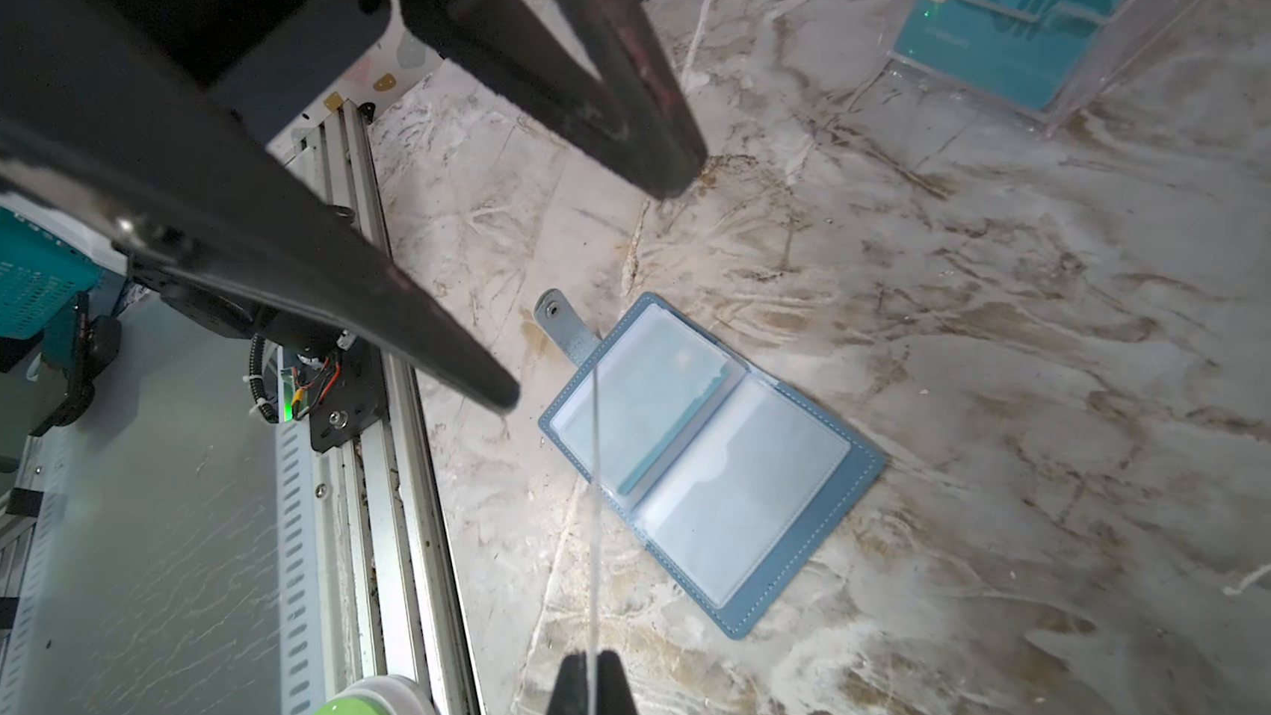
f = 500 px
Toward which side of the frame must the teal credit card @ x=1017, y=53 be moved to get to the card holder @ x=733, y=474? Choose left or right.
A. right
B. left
B
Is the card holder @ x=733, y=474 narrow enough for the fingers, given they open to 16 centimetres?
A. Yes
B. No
A
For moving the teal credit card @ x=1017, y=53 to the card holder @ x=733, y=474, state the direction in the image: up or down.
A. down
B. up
A
